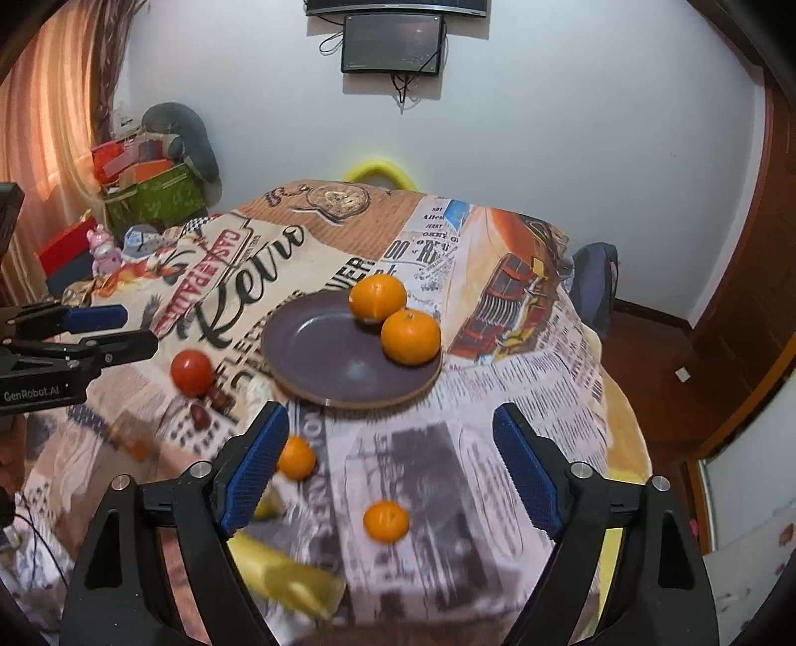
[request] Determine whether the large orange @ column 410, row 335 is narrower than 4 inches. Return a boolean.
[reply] True
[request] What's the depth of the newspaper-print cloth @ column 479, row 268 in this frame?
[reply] 45.0 centimeters
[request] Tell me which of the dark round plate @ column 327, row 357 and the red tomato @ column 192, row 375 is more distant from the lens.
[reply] The dark round plate
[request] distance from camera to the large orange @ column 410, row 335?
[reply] 30.7 centimeters
